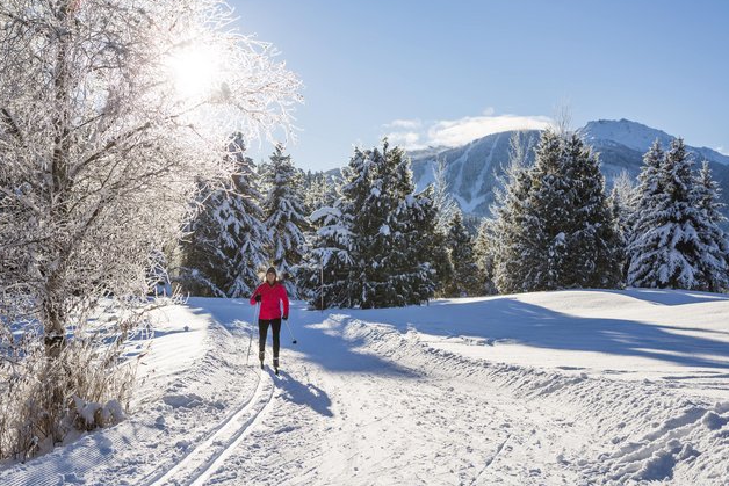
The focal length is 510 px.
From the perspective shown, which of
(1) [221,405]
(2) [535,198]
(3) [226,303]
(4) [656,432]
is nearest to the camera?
(4) [656,432]

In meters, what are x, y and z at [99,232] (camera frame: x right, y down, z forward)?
(-3.12, -0.12, 5.98)

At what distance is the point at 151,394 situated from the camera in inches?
278

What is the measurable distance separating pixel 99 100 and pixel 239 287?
26.9m

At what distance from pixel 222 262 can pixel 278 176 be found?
798cm

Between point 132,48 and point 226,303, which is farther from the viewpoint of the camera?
point 226,303

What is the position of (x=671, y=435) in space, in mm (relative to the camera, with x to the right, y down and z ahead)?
(2929, 1838, 4953)

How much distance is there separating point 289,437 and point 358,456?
3.40 ft

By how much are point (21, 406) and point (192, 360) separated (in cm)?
427

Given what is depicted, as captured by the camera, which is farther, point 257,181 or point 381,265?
point 257,181

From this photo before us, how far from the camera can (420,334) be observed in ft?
43.9

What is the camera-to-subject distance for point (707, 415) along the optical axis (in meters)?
4.93

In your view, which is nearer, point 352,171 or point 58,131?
point 58,131

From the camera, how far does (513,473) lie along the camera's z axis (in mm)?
4534

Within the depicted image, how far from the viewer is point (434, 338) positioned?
1276 cm

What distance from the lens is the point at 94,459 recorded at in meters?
4.71

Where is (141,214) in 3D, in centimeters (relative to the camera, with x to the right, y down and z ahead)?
(-284, -37, 647)

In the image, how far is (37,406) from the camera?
18.2 feet

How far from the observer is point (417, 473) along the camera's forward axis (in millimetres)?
4554

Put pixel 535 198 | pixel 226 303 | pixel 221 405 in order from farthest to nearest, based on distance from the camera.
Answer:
pixel 535 198, pixel 226 303, pixel 221 405

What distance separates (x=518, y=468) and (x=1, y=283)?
5080mm

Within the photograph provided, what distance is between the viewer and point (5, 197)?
5171mm

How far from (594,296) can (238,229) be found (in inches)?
816
